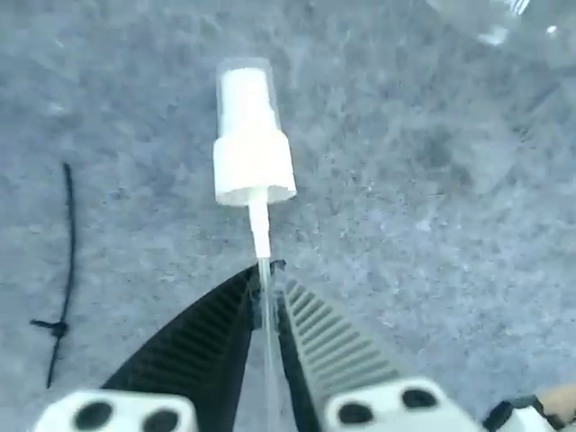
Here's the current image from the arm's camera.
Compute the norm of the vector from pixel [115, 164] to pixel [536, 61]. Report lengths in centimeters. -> 14.1 centimeters
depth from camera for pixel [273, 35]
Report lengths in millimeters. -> 123 millimeters
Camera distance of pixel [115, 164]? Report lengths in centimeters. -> 13.9 centimeters
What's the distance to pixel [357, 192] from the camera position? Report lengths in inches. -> 5.7 inches
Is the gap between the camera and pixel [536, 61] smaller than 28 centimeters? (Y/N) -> Y
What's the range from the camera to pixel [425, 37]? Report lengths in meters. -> 0.124 meters
